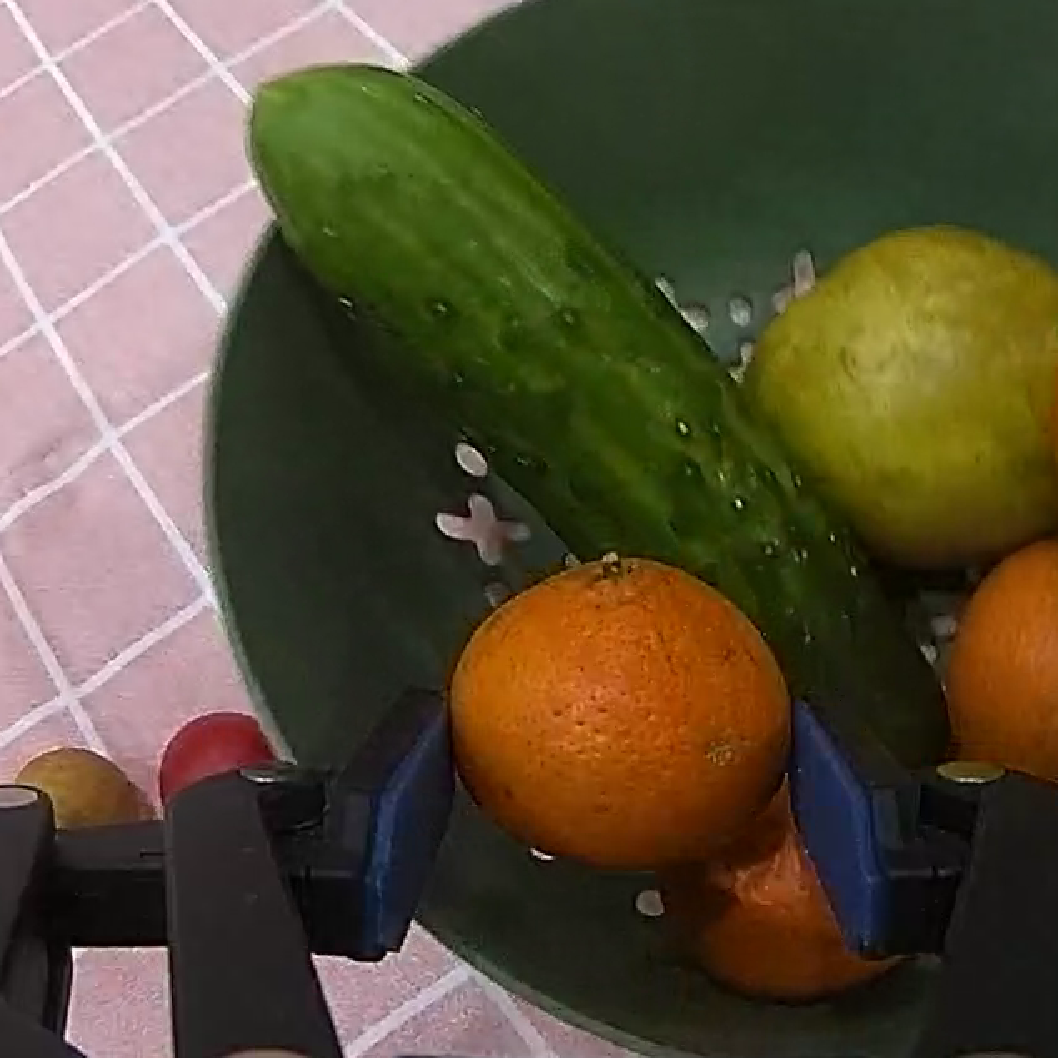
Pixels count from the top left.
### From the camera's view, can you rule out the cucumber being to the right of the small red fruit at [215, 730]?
No.

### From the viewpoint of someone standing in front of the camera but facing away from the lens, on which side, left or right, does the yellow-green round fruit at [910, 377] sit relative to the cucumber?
Right.

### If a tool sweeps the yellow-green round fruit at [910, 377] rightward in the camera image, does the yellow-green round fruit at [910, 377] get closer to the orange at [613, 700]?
No.

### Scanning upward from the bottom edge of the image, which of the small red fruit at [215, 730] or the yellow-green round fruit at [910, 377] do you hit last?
The yellow-green round fruit.

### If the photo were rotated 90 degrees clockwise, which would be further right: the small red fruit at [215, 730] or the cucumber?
The cucumber.

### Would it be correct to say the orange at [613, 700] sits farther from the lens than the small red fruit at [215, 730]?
No.

